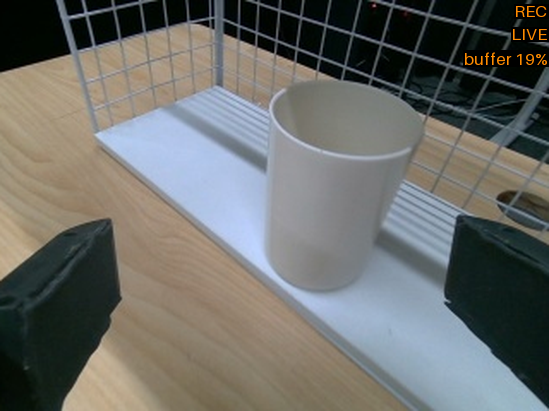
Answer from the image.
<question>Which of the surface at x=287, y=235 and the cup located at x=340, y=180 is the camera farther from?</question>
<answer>The surface at x=287, y=235</answer>
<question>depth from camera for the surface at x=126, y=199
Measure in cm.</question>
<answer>Approximately 29.5 centimeters</answer>
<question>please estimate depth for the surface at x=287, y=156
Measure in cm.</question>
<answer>Approximately 16.6 centimeters</answer>
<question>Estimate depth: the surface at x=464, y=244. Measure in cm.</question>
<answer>Approximately 8.9 centimeters</answer>
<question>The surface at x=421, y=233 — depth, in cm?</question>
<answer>Approximately 26.9 centimeters</answer>
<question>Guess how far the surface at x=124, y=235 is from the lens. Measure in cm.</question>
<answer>Approximately 26.7 centimeters</answer>
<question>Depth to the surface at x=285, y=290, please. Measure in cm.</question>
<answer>Approximately 22.5 centimeters</answer>
